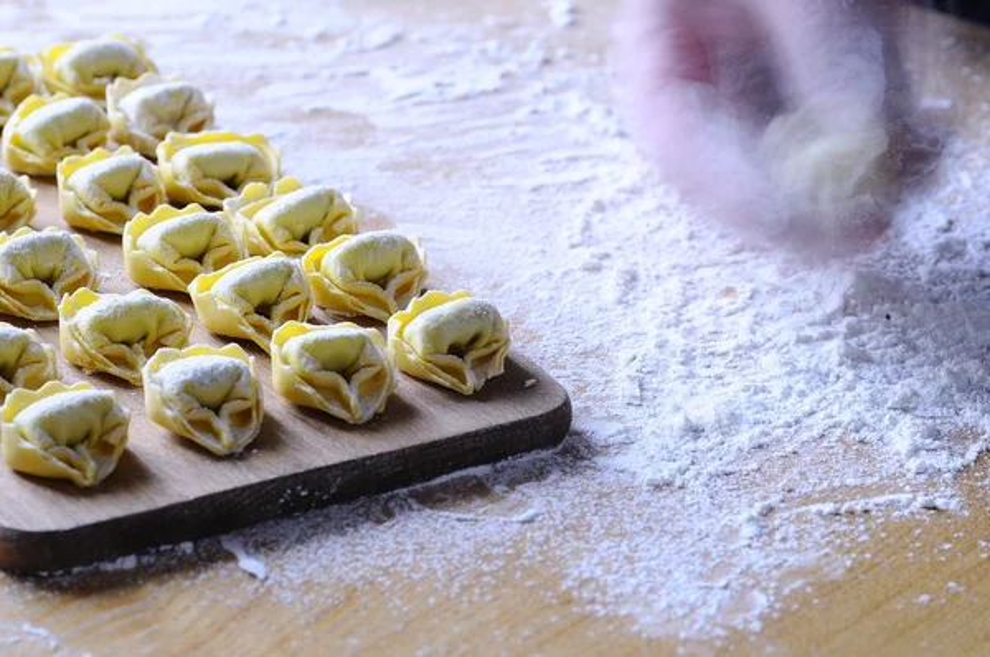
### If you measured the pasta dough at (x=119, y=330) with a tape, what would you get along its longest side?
0.038 meters

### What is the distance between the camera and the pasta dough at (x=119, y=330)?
0.586 meters

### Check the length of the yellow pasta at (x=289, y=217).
0.040 meters

